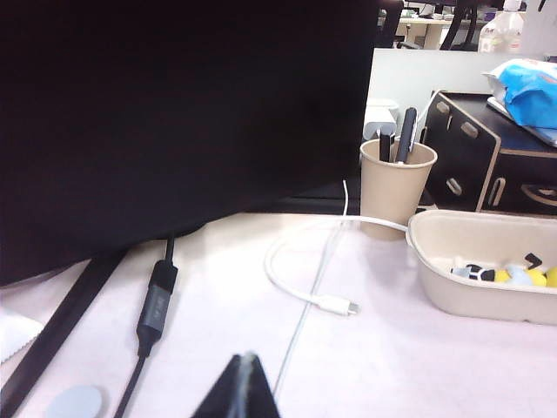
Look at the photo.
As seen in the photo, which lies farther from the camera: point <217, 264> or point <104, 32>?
point <217, 264>
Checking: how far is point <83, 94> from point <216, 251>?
19.5 cm
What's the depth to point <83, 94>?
25.3 cm
